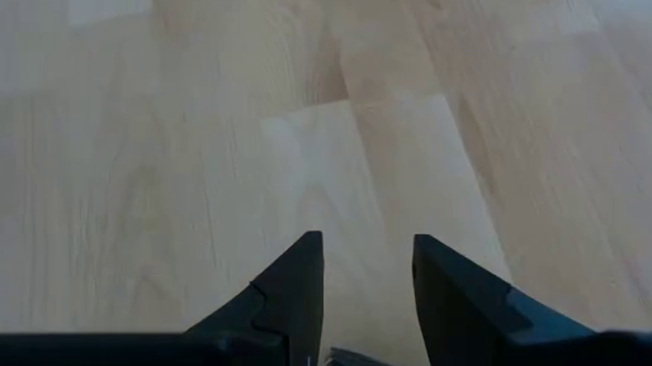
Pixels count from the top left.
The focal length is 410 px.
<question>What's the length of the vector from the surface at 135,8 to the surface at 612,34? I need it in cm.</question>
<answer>24.4</answer>
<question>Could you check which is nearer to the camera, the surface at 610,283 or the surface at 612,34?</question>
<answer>surface at 610,283</answer>
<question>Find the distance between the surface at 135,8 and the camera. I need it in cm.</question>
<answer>21.9</answer>
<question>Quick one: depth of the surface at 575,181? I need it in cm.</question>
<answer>17.9</answer>
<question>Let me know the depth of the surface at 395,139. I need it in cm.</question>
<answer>18.8</answer>
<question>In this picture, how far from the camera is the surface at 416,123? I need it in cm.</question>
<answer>19.0</answer>
